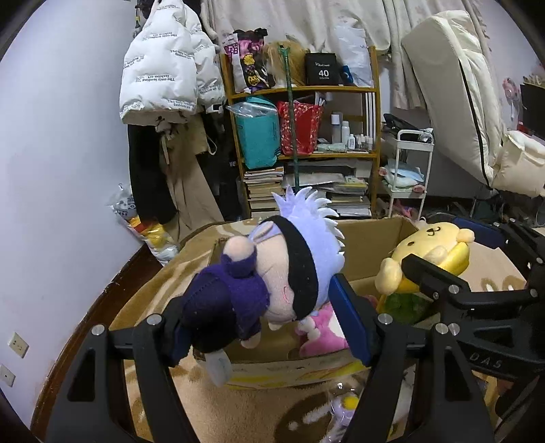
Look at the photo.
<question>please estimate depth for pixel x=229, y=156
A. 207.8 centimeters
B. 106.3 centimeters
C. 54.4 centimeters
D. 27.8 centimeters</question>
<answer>B. 106.3 centimeters</answer>
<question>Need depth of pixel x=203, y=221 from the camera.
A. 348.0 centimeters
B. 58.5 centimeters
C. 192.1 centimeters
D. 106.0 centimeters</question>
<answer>D. 106.0 centimeters</answer>
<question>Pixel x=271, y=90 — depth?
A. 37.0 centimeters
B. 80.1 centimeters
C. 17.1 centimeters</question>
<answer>B. 80.1 centimeters</answer>
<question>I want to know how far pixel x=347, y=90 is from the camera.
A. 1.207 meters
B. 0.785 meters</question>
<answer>B. 0.785 meters</answer>
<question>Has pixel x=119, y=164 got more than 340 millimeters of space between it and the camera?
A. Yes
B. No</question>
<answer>A. Yes</answer>
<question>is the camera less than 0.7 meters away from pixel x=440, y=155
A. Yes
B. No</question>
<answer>B. No</answer>
